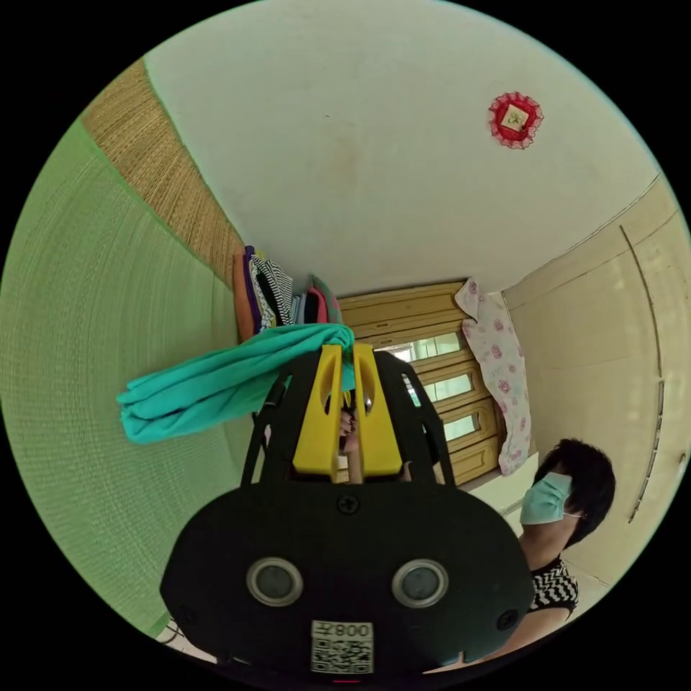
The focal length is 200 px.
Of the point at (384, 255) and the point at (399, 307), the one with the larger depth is the point at (399, 307).
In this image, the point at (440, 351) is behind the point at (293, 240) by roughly 3 ft.
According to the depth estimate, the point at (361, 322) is 7 ft from the camera.
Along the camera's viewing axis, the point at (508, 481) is 6 ft out.
